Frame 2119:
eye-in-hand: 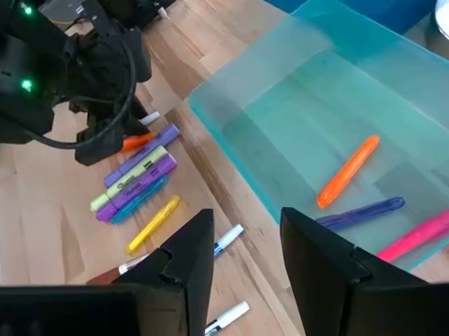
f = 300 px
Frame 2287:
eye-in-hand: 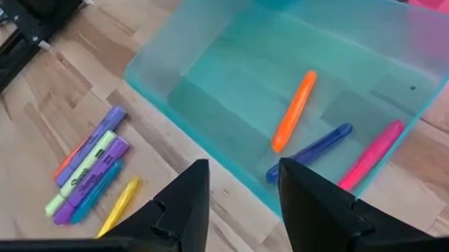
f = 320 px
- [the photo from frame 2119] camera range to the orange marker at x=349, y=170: 28.6 centimetres
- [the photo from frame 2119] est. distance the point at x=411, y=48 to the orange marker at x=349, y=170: 11.5 centimetres
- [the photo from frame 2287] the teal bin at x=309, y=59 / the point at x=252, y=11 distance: 10.4 centimetres
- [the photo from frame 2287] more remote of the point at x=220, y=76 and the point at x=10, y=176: The point at x=10, y=176
